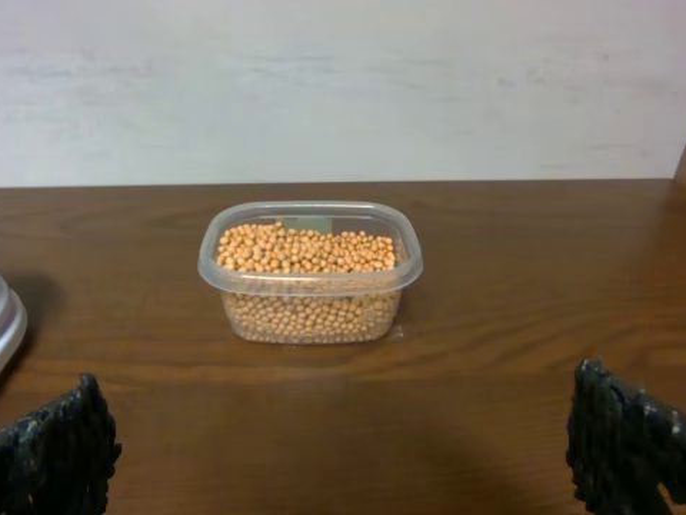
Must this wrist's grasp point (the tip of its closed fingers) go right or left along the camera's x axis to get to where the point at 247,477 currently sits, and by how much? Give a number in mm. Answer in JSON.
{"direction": "left", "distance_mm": 51}

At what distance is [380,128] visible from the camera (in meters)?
0.597

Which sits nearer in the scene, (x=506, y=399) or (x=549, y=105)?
(x=506, y=399)

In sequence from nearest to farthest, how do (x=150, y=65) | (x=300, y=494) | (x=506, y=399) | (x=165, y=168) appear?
1. (x=300, y=494)
2. (x=506, y=399)
3. (x=150, y=65)
4. (x=165, y=168)

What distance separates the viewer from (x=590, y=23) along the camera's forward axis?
55.9cm

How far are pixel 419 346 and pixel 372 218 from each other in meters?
0.114

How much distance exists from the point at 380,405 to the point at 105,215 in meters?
0.405

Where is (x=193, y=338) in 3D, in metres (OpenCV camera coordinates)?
(-0.116, 0.063, 0.358)

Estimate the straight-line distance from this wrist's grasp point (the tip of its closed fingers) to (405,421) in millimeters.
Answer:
219

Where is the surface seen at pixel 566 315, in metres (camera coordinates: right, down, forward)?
(0.188, 0.049, 0.395)

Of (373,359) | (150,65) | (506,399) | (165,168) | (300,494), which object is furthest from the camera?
(165,168)

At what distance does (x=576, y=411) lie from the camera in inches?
3.54

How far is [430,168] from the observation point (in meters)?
0.633

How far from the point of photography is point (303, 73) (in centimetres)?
55.2

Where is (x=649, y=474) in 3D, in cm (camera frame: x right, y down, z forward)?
(4.4, 3.1, 6.8)

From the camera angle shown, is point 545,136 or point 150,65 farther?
point 545,136

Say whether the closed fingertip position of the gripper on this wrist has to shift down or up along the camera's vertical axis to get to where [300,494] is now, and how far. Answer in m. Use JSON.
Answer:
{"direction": "down", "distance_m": 0.096}

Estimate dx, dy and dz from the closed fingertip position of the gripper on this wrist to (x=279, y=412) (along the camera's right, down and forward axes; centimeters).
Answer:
(-3.9, 6.7, 20.6)

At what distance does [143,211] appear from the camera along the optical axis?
541 mm

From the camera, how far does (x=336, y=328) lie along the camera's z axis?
0.340 metres

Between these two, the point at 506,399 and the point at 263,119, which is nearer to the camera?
the point at 506,399

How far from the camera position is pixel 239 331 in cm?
35.1

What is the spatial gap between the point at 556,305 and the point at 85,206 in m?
0.528

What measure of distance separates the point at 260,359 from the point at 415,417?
0.387ft

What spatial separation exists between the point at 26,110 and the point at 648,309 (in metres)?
0.690

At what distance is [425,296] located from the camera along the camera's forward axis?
41.1cm
